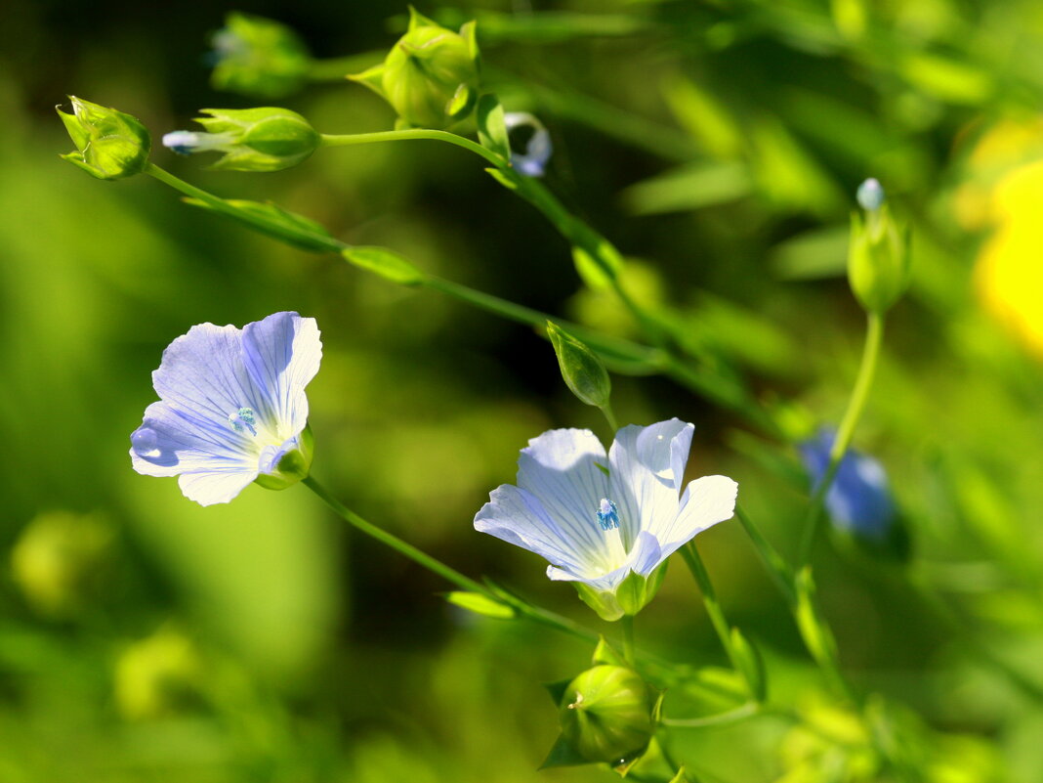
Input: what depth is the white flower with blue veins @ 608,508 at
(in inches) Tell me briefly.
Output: 4.5 inches, roughly.
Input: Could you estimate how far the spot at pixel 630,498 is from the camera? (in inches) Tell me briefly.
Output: Roughly 4.6 inches from the viewpoint.
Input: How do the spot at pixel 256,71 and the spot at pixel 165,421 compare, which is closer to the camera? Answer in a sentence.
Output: The closer one is the spot at pixel 165,421.
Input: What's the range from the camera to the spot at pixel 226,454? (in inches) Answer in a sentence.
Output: Its depth is about 4.6 inches.
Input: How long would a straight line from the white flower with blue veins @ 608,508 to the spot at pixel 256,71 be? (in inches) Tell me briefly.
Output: ~2.5 inches
